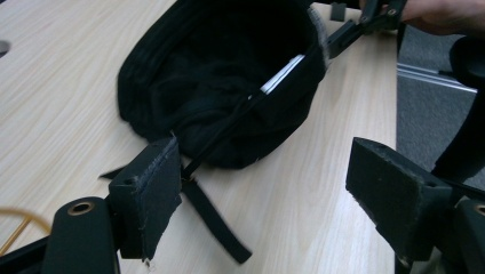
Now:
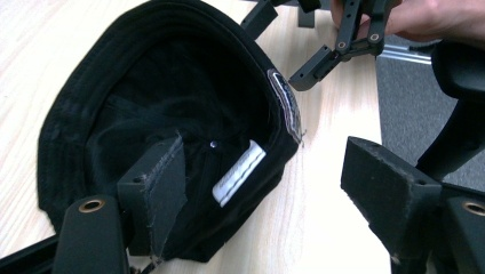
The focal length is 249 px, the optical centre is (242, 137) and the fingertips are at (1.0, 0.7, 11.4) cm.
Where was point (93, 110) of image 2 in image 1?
[158, 61]
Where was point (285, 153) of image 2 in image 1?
[315, 67]
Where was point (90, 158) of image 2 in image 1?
[151, 98]
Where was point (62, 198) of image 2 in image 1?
[135, 113]
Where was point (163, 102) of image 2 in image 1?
[211, 64]
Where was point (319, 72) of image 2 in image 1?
[344, 41]
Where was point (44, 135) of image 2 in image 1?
[121, 73]
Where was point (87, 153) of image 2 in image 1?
[149, 94]
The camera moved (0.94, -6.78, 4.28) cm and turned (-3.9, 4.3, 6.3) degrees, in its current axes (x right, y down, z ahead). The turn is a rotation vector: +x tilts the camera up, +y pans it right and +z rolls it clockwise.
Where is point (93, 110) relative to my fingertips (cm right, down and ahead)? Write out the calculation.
Match in image 1: (158, 61)
Lens distortion: small
With the camera's turn undone = (158, 61) rotated by (3.9, -4.3, -6.3) degrees = (125, 51)
Parallax in y = 51 - 110 = -59 px
Pixels from centre = 51 - 137 = -86 px
Depth = (focal length * move down - pixels from centre * move ahead) / parallax = (249 * (-6.78) - (-86) * 4.28) / (-59) = (-1688.22 - (-368.08)) / (-59) = -1320.14 / (-59) = 22.4 cm
Right of the camera ~ -13.6 cm
Down from the camera ~ -2.5 cm
Offset = (right, down, depth) - fingertips = (-13.6, -2.5, 22.4) - (1.0, 0.7, 11.4) = (-14.6, -3.2, 11.0) cm
Between the fingers? no
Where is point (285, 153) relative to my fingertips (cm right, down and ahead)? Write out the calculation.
Match in image 1: (315, 67)
Lens distortion: small
With the camera's turn undone = (315, 67) rotated by (3.9, -4.3, -6.3) degrees = (288, 43)
Parallax in y = 43 - 153 = -110 px
Pixels from centre = 43 - 137 = -94 px
Depth = (focal length * move down - pixels from centre * move ahead) / parallax = (249 * (-6.78) - (-94) * 4.28) / (-110) = (-1688.22 - (-402.32)) / (-110) = -1285.9 / (-110) = 11.7 cm
Right of the camera = (x - centre x) * depth / focal length = (285 - 242) * 11.7 / 249 = 2.0 cm
Down from the camera = (y - centre y) * depth / focal length = (153 - 137) * 11.7 / 249 = 0.8 cm
Offset = (right, down, depth) - fingertips = (2.0, 0.8, 11.7) - (1.0, 0.7, 11.4) = (1.0, 0.1, 0.3) cm
Between the fingers? yes
